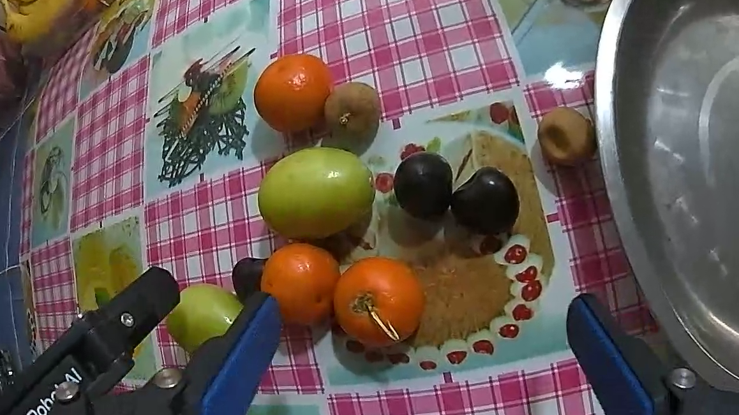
Input: Which direction, left or right in the image, do you nudge the small tan fruit at (563, 134) to move it nearer the brown kiwi?
Output: left
Input: If the green apple is dragged toward the small tan fruit at (563, 134), which side of the green apple trails, left or right?
Output: left
